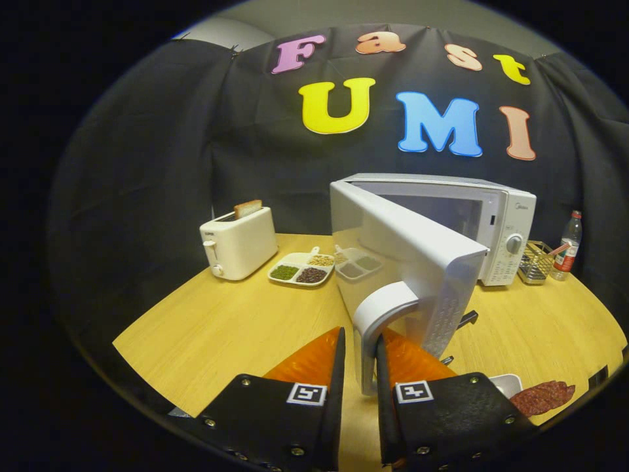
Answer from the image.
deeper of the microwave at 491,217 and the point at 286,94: the point at 286,94
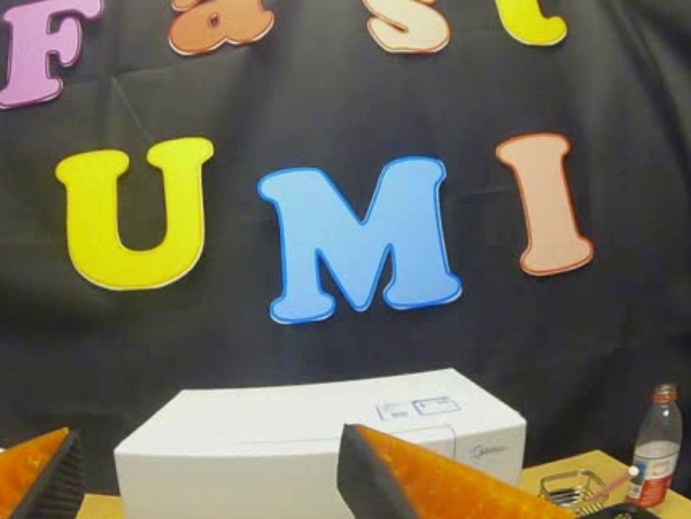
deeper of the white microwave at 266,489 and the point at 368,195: the point at 368,195
